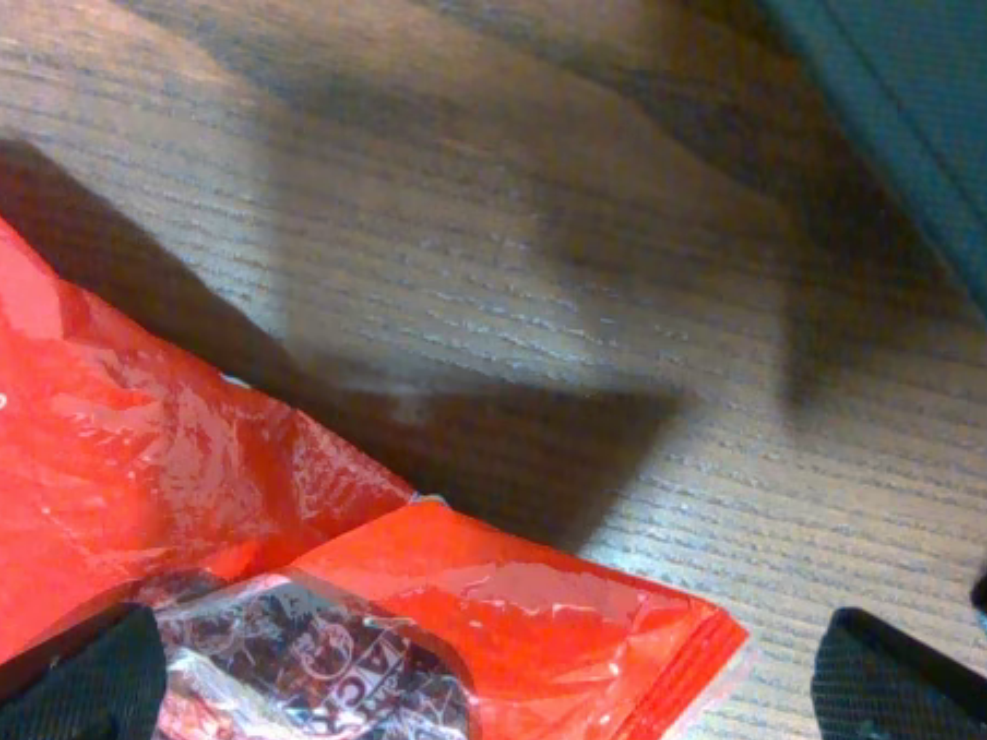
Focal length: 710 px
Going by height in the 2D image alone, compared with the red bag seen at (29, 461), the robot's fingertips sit lower.
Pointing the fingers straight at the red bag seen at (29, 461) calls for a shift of 6.4 cm to the left and 1.9 cm up.
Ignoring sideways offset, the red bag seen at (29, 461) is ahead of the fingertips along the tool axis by 1.5 cm.
